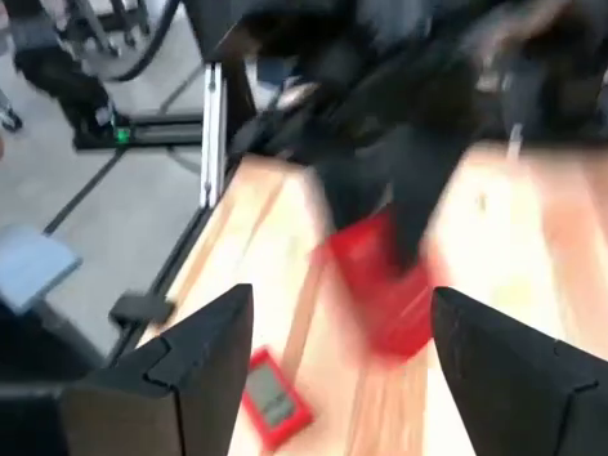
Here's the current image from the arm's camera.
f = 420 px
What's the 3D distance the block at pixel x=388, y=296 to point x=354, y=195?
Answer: 0.053 m
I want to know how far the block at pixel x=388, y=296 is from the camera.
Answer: 0.171 m
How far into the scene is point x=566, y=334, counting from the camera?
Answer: 0.288 m
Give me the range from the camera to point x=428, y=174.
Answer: 0.173 m
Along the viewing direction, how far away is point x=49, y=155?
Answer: 2.618 m
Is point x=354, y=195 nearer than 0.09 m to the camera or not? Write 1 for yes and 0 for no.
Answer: 0
